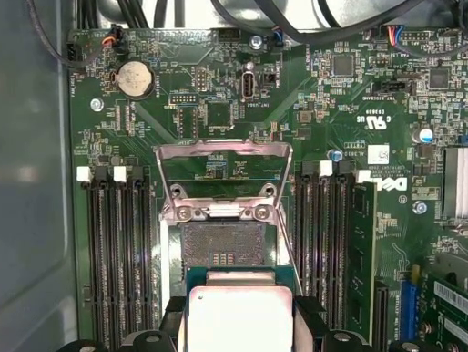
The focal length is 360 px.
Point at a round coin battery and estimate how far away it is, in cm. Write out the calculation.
Pixel: (132, 79)
Edge pixels: (121, 65), (150, 93)
Size in pixels = sqrt((150 - 121)^2 + (93 - 65)^2) = 40 px
Physical size: about 2.3 cm
Distance = focal length * physical size / size in pixels = 360 * 2.3 / 40 = 20.7 cm
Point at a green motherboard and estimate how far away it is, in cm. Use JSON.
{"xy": [202, 104], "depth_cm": 21.8}
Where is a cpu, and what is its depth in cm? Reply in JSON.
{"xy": [239, 331], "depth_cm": 14.4}
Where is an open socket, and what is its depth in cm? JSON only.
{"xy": [221, 244], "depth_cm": 21.8}
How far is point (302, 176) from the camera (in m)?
0.214
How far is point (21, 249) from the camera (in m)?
0.168
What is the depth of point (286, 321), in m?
0.144
